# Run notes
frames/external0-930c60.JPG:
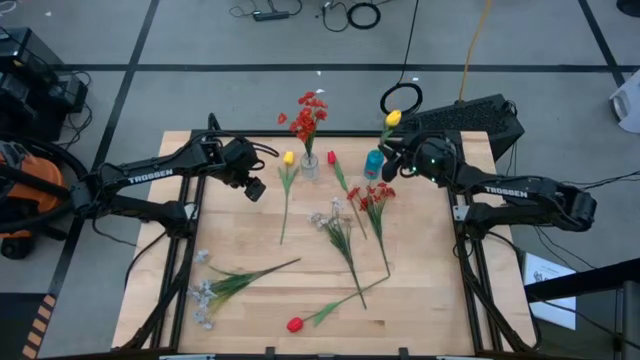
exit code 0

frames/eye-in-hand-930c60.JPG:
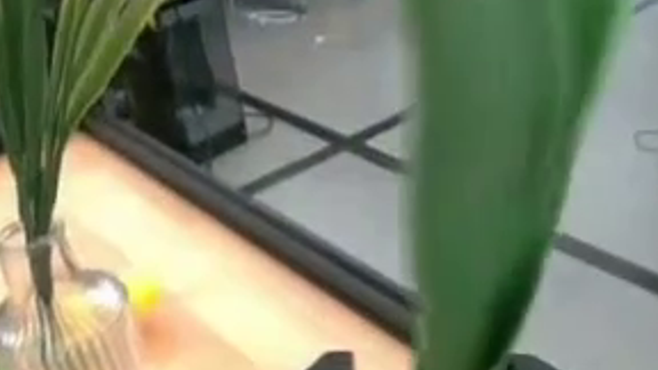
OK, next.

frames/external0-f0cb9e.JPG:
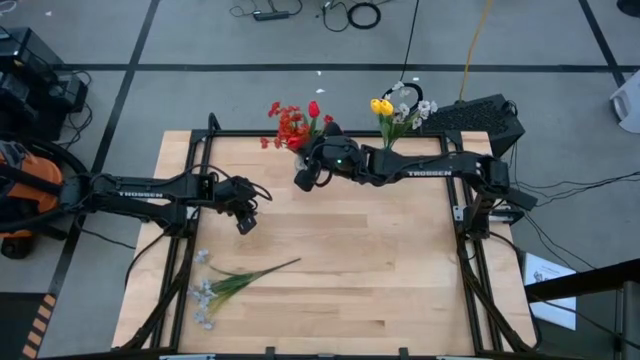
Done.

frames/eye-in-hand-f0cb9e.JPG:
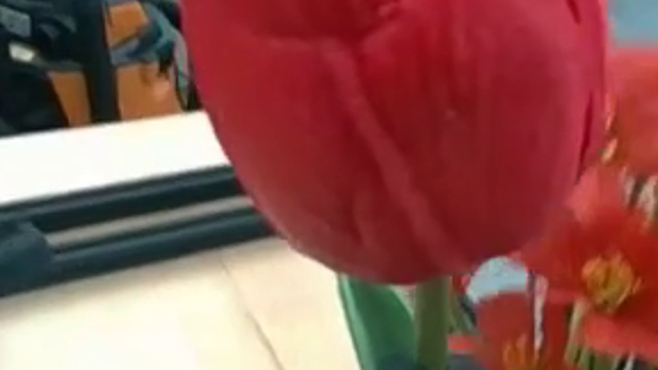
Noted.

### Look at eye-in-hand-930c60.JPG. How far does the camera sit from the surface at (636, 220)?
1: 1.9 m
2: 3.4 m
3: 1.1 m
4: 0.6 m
1: 1.9 m

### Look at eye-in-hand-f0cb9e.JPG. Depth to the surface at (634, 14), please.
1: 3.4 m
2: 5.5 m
1: 3.4 m

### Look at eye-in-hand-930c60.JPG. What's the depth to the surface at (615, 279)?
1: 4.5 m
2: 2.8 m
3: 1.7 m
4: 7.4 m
3: 1.7 m

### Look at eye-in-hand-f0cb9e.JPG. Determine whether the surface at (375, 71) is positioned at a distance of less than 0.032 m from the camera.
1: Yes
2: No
2: No

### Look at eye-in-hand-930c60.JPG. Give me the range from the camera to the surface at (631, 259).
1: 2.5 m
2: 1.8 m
2: 1.8 m

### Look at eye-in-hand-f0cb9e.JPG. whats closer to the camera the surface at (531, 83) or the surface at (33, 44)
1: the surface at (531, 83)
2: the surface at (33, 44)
1: the surface at (531, 83)

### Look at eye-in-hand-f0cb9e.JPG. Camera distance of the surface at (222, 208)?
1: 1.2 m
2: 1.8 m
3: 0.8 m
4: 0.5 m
4: 0.5 m

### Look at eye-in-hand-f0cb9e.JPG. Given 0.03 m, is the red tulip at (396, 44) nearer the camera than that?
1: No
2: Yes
1: No

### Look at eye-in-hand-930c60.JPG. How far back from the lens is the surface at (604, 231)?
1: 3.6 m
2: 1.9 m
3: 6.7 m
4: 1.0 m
2: 1.9 m

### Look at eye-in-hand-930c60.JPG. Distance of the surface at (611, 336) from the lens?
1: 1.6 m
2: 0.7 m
1: 1.6 m

